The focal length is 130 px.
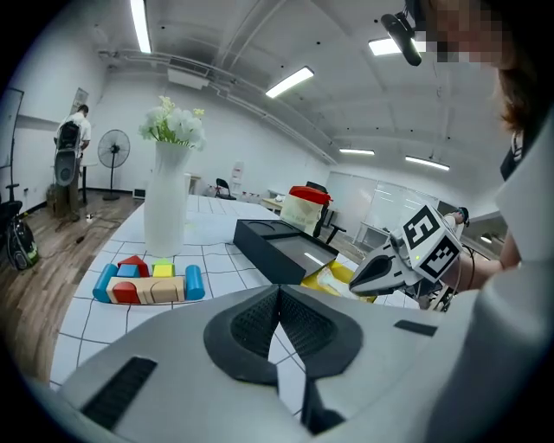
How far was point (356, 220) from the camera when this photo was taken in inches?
173.74

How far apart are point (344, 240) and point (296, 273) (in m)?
4.326

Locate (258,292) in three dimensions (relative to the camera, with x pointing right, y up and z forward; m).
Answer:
(-0.015, -0.055, 0.094)

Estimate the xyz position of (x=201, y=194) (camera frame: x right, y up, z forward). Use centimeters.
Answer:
(-198.7, 70.6, 307.4)

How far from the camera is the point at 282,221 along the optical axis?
19.96 inches

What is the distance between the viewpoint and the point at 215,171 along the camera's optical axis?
3.097 meters

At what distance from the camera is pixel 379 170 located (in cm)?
392.8

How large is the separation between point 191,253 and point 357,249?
4.070 metres

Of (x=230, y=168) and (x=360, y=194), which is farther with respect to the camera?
(x=360, y=194)

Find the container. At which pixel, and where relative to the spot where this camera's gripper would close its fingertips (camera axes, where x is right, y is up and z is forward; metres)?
(282, 246), offset (0.004, -0.011, 0.225)

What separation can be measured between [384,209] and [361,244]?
4.789ft

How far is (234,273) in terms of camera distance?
10.65 inches

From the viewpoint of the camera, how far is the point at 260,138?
11.401 feet

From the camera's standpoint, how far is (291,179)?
4.532m

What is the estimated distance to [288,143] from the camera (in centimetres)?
403.1

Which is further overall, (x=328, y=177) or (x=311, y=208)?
(x=328, y=177)

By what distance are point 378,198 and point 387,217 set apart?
0.741 meters

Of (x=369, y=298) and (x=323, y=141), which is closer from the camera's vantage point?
(x=369, y=298)
